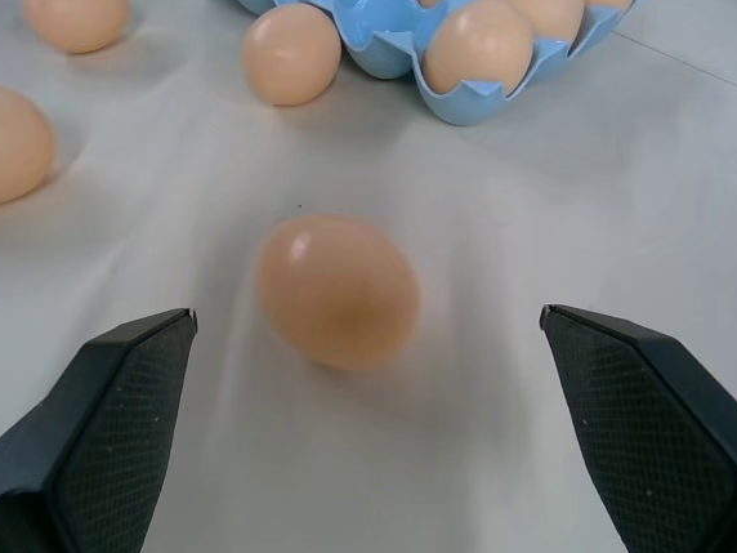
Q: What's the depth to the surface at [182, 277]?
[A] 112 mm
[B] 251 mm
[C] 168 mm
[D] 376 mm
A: [C]
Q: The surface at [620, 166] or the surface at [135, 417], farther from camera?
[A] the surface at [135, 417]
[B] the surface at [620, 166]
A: [B]
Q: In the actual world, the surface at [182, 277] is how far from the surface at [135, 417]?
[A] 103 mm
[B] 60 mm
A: [A]
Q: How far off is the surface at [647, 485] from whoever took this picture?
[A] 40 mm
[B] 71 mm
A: [B]
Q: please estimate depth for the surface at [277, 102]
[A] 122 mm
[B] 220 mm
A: [B]
